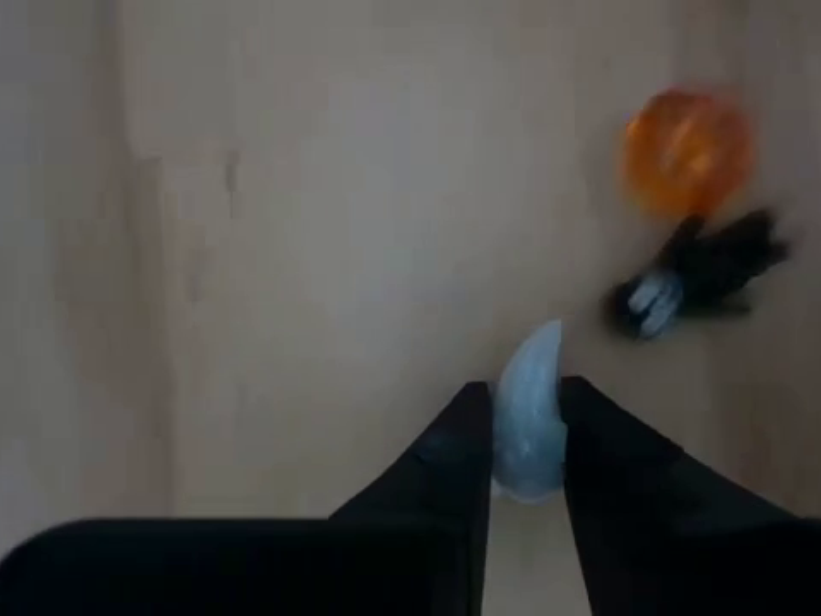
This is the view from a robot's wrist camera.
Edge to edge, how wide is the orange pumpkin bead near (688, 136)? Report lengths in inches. I'd say 0.9 in.
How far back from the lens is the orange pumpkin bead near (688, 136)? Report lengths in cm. Maybe 10.1 cm.
